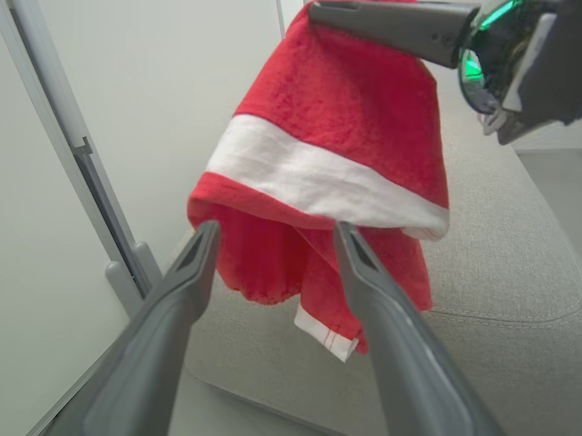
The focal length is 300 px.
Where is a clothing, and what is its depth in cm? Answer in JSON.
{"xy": [327, 156], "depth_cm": 15.9}
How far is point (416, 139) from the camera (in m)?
0.17
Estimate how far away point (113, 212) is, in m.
0.65
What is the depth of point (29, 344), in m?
0.50
